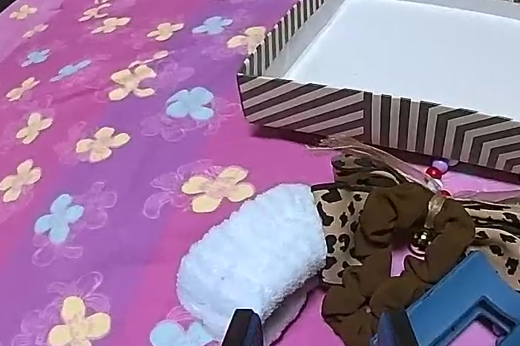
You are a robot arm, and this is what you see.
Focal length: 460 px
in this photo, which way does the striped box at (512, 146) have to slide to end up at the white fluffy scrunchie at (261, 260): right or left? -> left
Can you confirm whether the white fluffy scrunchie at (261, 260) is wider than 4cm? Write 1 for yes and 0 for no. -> 1
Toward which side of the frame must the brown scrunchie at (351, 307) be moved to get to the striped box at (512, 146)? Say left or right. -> right
